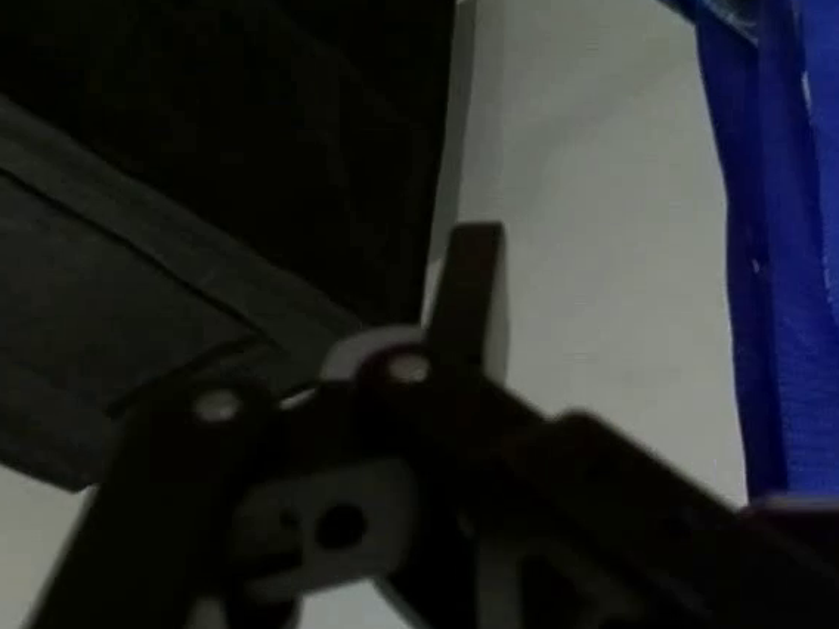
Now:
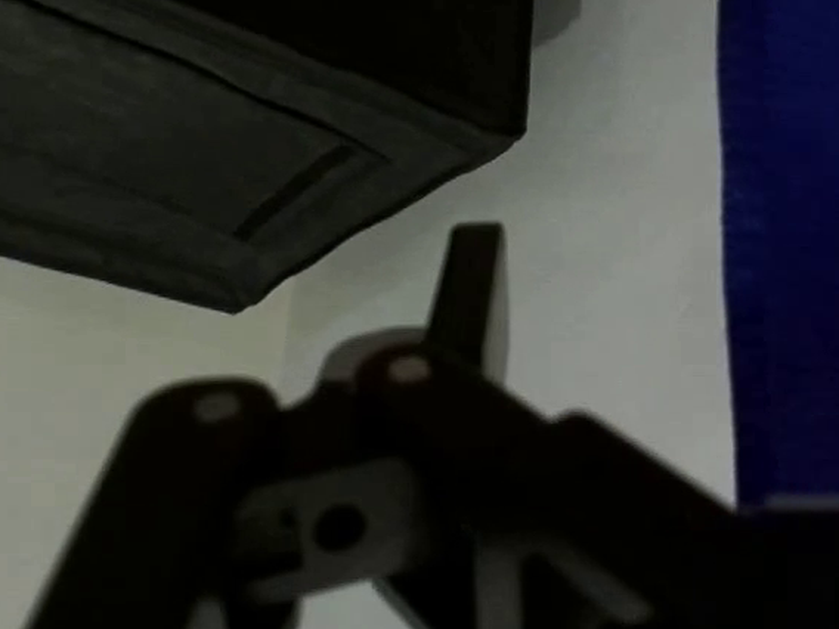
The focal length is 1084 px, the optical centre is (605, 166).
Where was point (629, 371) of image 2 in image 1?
hidden
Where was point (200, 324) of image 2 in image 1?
[16, 506]
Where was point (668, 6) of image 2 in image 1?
[536, 251]
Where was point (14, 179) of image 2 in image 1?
out of view
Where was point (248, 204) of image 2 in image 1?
[128, 384]
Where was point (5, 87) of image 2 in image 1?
out of view
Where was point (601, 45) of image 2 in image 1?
hidden
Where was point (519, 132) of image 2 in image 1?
hidden
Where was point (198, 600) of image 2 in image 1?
on the gripper
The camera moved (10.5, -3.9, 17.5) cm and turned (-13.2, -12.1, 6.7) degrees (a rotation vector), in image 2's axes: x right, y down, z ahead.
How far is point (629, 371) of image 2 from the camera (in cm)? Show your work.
In image 1: hidden, so can't triangulate
Estimated depth ≈ 80.2 cm
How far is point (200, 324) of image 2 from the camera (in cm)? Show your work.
In image 1: (16, 506)
Lens distortion: small
Without the rotation = (16, 506) rotated by (13.2, 12.1, -6.7) degrees = (329, 275)
Parallax in x = 329 − 200 = 129 px
Pixels from centre = 329 − 605 = -276 px
Depth = (focal length × move right − pixels from centre × move ahead) ÷ parallax = (1084 × 10.5 − (-276) × 17.5) ÷ 129 = (11382 − (-4830)) ÷ 129 = 16212 ÷ 129 = 125.7 cm
